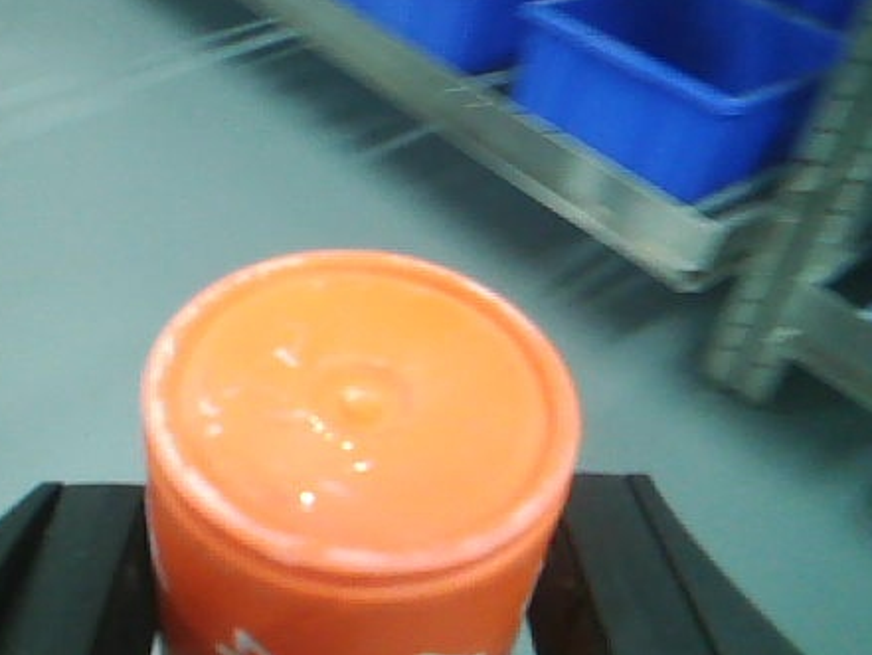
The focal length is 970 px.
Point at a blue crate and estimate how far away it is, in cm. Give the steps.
Position in the image: (677, 103)
Opposite edges: (554, 0), (786, 133)
Apparent span = sqrt((786 - 554)**2 + (133 - 0)**2) = 267 px
True span ~ 39.2 cm
Distance from the camera = focal length * true span / apparent span = 970 * 39.2 / 267 = 142.4 cm
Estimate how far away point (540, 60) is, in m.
1.471
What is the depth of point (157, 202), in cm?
180.8
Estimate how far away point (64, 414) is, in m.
1.441
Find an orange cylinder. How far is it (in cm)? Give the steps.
Position in the image: (360, 424)
Opposite edges: (149, 516), (556, 516)
Apparent span = 556 - 149 = 407 px
True span ~ 4.3 cm
Distance from the camera = focal length * true span / apparent span = 970 * 4.3 / 407 = 10.2 cm
